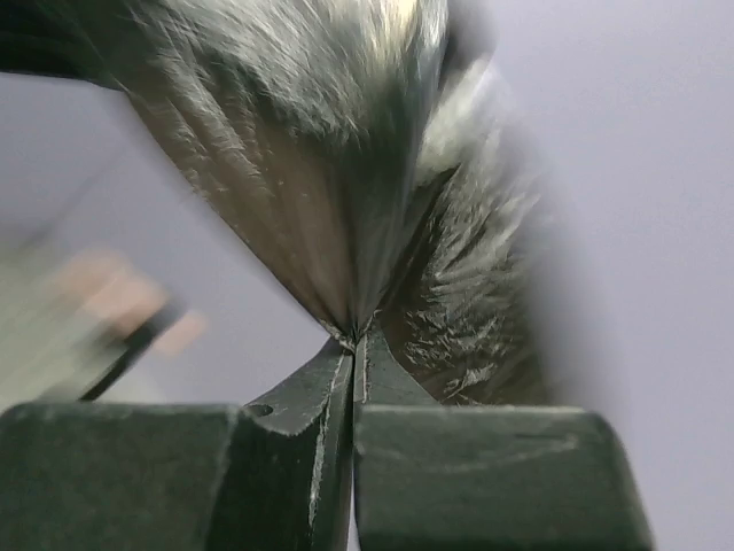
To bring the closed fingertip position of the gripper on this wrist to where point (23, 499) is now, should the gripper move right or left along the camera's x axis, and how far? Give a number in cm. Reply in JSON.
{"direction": "left", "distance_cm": 1.8}

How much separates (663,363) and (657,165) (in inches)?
10.09

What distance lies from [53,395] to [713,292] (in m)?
0.918

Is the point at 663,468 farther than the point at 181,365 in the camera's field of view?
No

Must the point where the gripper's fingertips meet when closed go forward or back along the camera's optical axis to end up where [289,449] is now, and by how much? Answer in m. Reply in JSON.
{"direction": "back", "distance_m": 0.104}

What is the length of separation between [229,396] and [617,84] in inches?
30.63

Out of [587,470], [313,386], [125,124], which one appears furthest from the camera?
[125,124]

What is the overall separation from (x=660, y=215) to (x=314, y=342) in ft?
1.757

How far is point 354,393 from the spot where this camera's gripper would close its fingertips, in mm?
61

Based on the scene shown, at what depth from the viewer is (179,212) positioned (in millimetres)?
846

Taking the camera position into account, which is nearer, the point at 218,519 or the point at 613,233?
the point at 218,519

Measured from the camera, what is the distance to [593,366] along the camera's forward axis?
22.91 inches

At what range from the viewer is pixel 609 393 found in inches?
23.00

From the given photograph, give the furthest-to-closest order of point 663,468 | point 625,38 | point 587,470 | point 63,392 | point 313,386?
1. point 63,392
2. point 625,38
3. point 663,468
4. point 313,386
5. point 587,470

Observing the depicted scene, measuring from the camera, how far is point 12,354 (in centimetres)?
65.6

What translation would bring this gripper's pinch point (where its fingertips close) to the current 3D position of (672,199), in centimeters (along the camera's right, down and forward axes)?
(39.0, -11.4, 42.8)

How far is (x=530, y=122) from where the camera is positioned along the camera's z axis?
2.101ft

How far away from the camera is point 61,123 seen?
0.780 metres

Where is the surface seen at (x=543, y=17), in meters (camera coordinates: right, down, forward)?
(0.241, -0.368, 0.643)

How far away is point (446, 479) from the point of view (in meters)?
0.030

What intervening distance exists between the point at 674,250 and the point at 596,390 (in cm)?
20.5

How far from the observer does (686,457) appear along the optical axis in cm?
55.3

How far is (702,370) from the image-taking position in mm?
551

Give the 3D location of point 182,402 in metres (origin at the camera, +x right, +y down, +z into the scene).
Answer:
(-0.353, 0.236, 0.820)

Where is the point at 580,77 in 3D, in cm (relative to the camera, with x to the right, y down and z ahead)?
(28.7, -27.3, 62.4)

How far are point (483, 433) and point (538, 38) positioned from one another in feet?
2.427

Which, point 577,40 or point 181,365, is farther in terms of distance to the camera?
point 181,365
